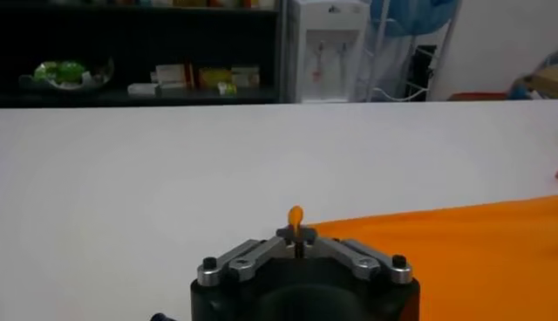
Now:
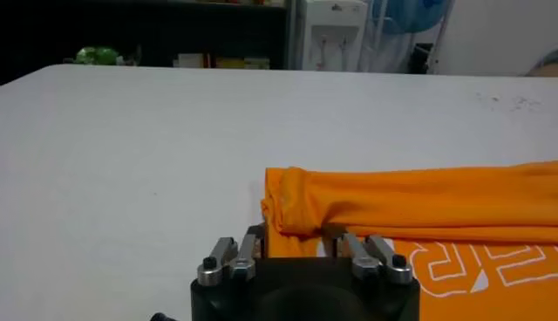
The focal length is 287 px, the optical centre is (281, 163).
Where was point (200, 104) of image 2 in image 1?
[165, 199]
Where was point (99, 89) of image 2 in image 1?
out of view
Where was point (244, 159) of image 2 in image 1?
out of view
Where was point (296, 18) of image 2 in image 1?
[288, 23]
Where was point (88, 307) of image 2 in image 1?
out of view
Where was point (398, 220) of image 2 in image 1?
out of view
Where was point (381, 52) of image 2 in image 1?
[380, 56]
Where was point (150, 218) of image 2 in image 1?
out of view
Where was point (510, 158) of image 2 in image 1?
out of view
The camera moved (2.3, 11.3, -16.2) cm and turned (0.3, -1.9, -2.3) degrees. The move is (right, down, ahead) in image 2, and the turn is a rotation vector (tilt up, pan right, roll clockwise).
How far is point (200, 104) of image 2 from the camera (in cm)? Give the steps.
Same point in image 1: (165, 199)
Lens distortion: small
Corrected for the turn = (165, 199) rotated by (-0.3, 1.9, 2.3) degrees = (175, 196)
Disparity in y = 196 - 104 = 92 px
Pixels from centre = 196 - 163 = 33 px
Depth = (focal length * move down - pixels from centre * move ahead) / disparity = (287 * 11.3 - 33 * (-16.2)) / 92 = (3243.1 - (-534.6)) / 92 = 3777.7 / 92 = 41.1 cm
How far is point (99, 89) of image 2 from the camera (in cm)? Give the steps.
Same point in image 1: out of view, so can't triangulate
Estimated depth ~ 43.8 cm
